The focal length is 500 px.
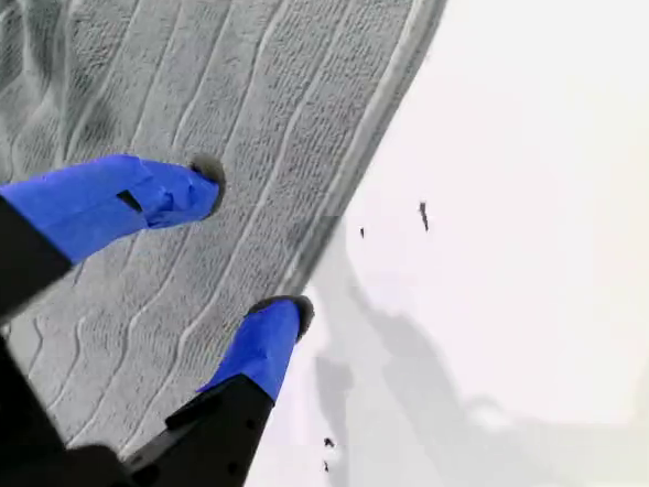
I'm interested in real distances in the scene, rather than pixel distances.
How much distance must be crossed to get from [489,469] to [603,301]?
0.058m

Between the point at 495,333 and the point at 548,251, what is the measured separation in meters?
0.027

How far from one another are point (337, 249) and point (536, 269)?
62mm

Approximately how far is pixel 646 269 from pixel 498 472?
0.069 meters

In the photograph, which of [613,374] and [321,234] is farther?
[321,234]

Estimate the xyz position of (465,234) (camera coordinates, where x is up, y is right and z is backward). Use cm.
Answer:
(0.3, 4.2, -14.7)

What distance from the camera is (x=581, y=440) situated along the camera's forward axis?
0.433 feet

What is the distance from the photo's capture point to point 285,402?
18.1 cm

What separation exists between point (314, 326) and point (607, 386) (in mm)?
90

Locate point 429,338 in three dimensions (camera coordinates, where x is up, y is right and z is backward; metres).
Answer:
(-0.029, 0.032, -0.152)

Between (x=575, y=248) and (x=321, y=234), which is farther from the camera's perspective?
(x=321, y=234)

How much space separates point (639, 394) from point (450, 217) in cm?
6.8

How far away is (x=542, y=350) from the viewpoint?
0.137 metres

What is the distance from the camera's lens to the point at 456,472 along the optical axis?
147 mm

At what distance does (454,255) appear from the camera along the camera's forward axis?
14.9 cm

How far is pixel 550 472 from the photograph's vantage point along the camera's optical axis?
0.444ft

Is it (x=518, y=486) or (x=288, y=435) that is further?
(x=288, y=435)

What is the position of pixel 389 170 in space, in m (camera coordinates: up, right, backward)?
(0.023, 0.021, -0.158)

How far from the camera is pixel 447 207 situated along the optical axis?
15.0cm

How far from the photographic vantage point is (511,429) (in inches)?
5.51

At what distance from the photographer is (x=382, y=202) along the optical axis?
159 millimetres
